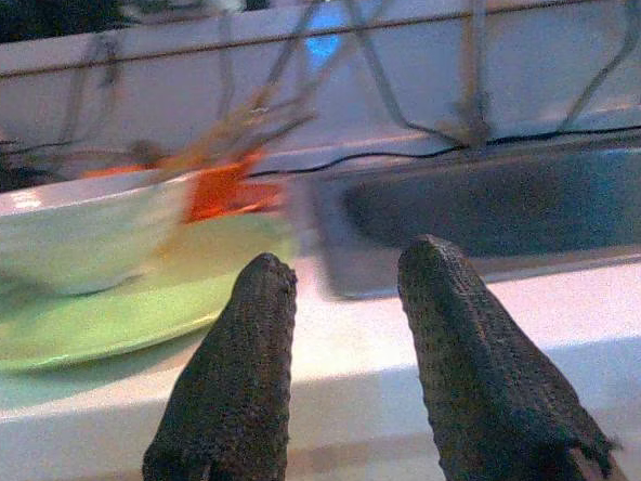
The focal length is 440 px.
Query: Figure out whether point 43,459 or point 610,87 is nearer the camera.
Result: point 43,459
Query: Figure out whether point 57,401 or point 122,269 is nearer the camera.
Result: point 57,401
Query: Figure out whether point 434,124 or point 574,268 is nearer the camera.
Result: point 574,268
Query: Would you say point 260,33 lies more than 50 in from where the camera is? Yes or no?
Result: no
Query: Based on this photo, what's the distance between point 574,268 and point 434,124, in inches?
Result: about 18.3 in
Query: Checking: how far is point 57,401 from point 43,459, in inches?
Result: about 1.0 in
